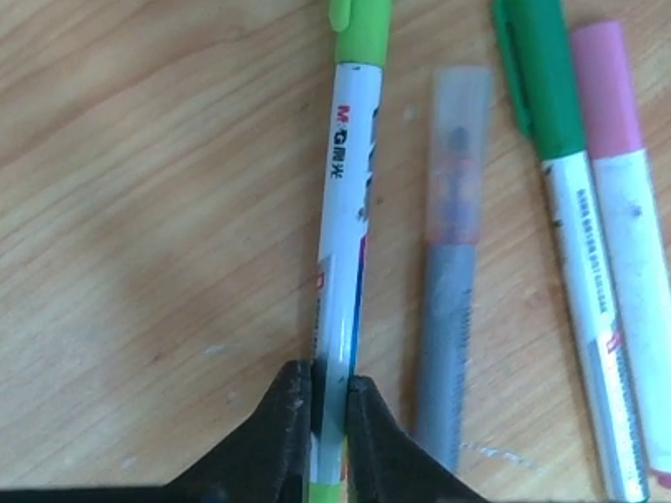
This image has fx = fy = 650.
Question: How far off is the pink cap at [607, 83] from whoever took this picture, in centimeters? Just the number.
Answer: 15.1

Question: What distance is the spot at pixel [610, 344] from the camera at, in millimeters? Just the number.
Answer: 158

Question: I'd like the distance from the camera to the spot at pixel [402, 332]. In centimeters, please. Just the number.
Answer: 15.6

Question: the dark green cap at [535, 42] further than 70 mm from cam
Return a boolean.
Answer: true

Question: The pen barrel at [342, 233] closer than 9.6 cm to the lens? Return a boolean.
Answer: false

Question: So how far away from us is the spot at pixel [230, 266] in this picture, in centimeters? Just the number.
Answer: 14.5

